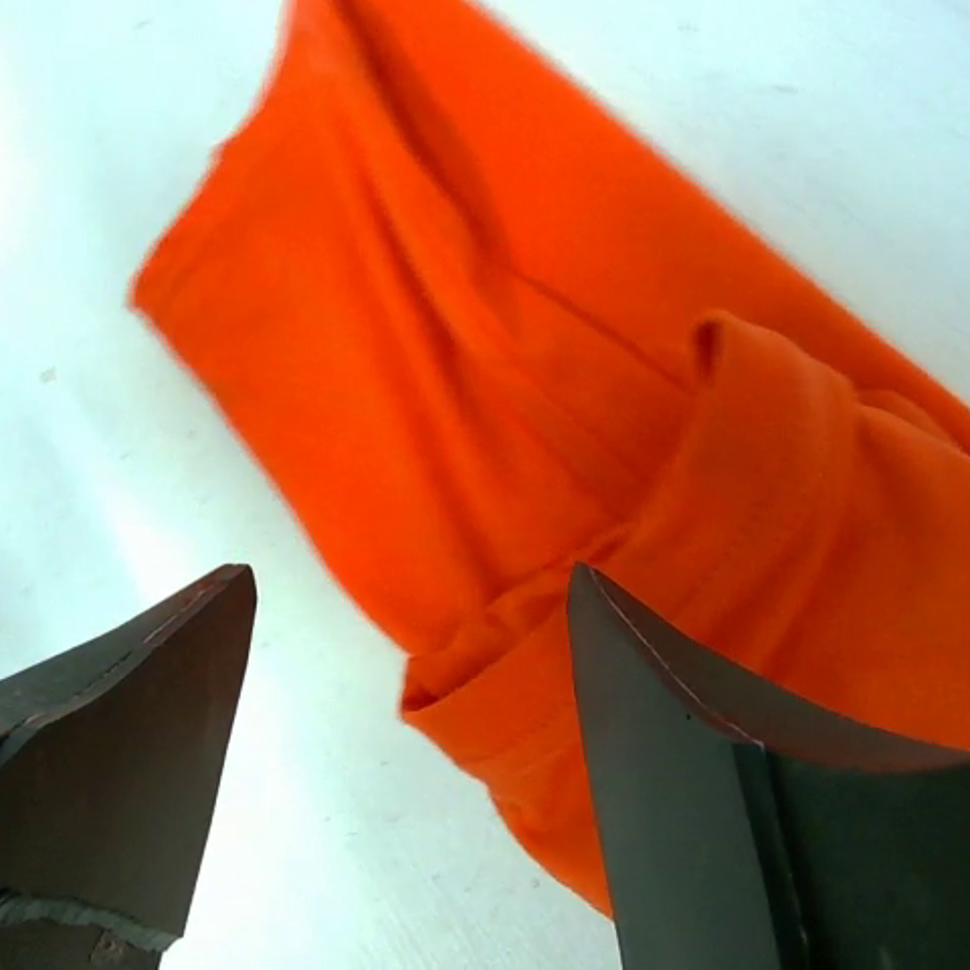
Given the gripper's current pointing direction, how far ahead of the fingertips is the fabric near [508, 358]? About 10.2 cm
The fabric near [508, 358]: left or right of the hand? Right
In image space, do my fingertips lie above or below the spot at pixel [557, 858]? Above
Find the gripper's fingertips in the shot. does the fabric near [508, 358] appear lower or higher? Higher
